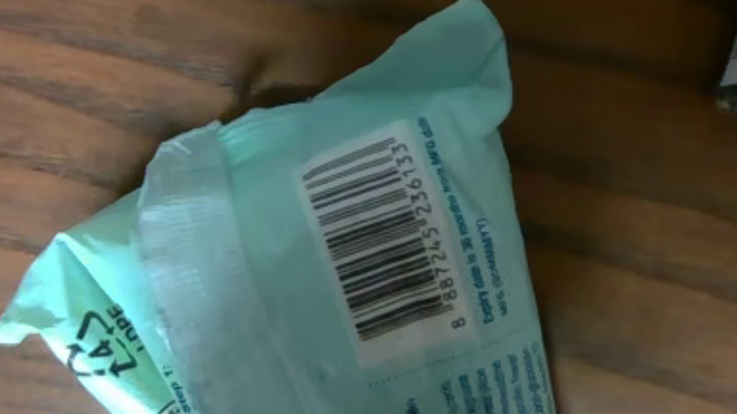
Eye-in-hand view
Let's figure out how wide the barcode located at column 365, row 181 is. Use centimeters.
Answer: 1.7 centimeters.
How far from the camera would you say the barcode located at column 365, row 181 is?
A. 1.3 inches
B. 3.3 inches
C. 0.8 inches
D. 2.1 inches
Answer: B
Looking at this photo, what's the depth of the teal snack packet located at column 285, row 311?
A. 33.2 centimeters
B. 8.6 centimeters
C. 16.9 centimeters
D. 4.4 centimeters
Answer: B
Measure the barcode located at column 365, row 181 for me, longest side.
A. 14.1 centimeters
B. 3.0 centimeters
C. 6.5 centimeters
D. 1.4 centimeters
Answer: B
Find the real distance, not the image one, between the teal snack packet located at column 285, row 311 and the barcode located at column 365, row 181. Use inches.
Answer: 0.8 inches.
